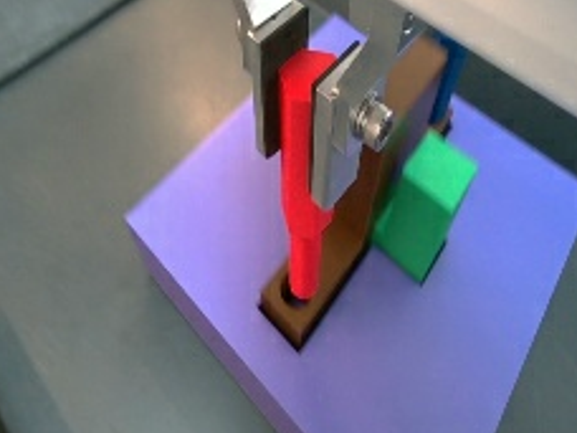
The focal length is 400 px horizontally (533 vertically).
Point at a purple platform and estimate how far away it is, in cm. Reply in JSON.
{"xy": [398, 401], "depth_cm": 21.2}
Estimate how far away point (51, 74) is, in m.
0.397
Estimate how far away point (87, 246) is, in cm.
31.3
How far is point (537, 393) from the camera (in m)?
0.268
